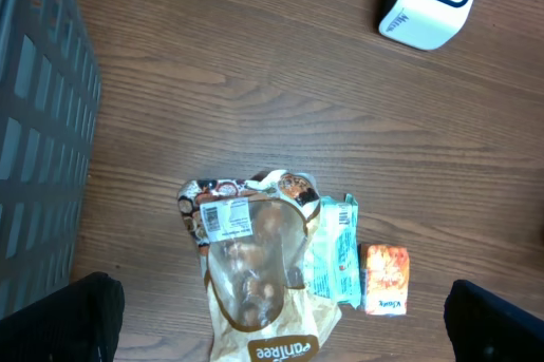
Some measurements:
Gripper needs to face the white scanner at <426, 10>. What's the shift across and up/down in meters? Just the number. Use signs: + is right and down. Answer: [+0.162, -0.069]
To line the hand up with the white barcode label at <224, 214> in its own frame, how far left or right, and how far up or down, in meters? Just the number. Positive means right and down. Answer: [-0.057, +0.115]
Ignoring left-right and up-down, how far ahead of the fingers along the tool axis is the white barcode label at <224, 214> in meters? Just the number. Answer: 0.217
